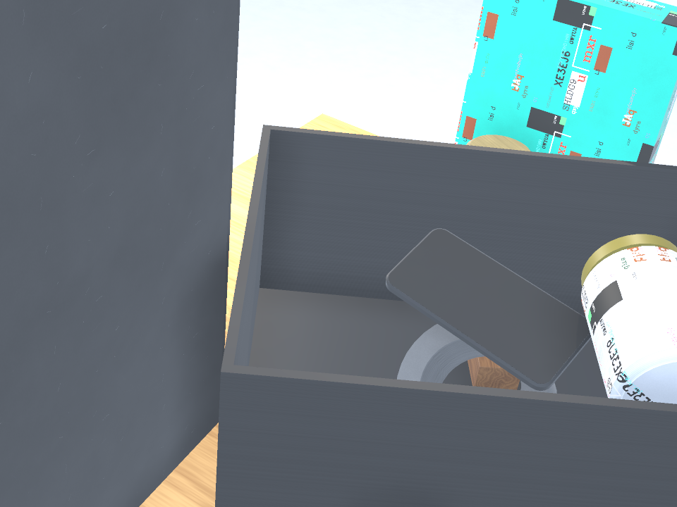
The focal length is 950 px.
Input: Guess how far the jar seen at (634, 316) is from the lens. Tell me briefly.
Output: Somewhere near 60.8 centimetres.
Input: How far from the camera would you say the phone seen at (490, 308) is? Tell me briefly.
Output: Close to 70.1 centimetres.
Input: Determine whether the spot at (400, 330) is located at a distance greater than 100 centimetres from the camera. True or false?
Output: false
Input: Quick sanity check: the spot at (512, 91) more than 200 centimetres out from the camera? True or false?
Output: false
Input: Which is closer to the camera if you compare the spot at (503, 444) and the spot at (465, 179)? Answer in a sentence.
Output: The spot at (503, 444) is the nearer one.
